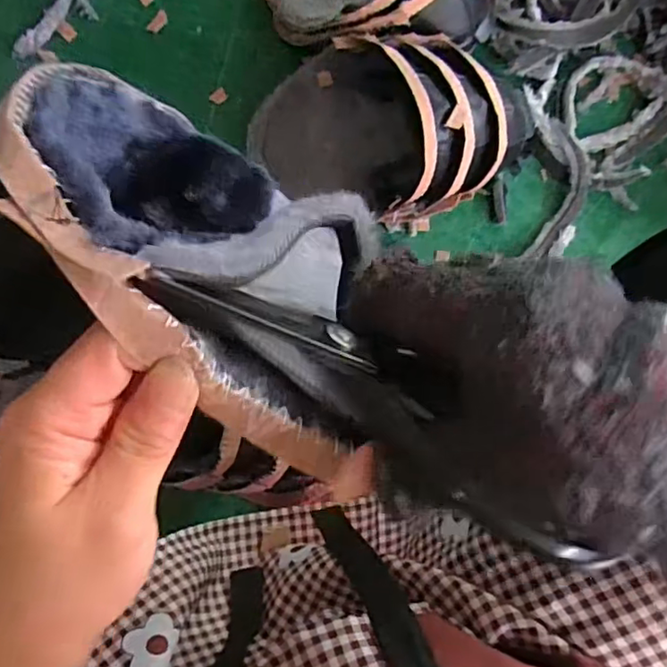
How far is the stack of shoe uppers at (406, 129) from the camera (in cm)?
69.9
